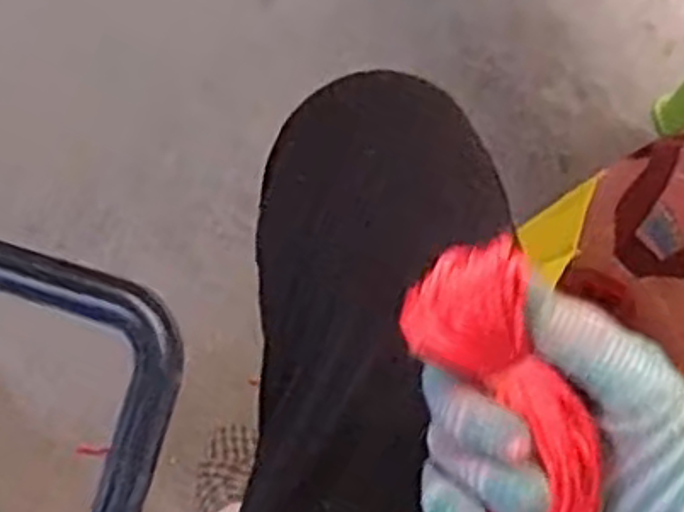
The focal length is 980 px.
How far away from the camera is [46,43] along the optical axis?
1.048m

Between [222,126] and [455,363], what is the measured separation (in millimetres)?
735

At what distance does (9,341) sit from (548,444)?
29.73 inches

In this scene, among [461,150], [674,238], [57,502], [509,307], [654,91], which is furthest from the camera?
[654,91]

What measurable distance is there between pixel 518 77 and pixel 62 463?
1.970 feet

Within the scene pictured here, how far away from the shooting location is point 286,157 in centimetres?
56.0

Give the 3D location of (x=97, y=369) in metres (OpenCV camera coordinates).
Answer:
(-0.232, 0.108, 0.943)

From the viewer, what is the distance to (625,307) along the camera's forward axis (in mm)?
850

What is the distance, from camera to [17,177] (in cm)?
102.2

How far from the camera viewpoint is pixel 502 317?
31.1 cm

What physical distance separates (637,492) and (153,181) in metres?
0.754

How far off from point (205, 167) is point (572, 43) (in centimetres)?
41.2

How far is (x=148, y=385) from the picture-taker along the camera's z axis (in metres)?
0.317

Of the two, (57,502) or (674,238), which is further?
(57,502)

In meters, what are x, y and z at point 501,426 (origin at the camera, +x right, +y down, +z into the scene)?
(0.052, 0.055, 0.315)

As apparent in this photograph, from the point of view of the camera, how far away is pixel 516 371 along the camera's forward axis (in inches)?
12.50

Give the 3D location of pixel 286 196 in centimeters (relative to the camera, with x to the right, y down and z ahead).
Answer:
(-3.1, -3.4, 56.2)

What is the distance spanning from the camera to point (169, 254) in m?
0.985

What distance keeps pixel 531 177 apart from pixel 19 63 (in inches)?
21.49

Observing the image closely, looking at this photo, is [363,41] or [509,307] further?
[363,41]

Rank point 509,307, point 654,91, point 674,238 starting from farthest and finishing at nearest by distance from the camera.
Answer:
point 654,91 → point 674,238 → point 509,307

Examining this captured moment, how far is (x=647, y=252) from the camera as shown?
0.752 meters
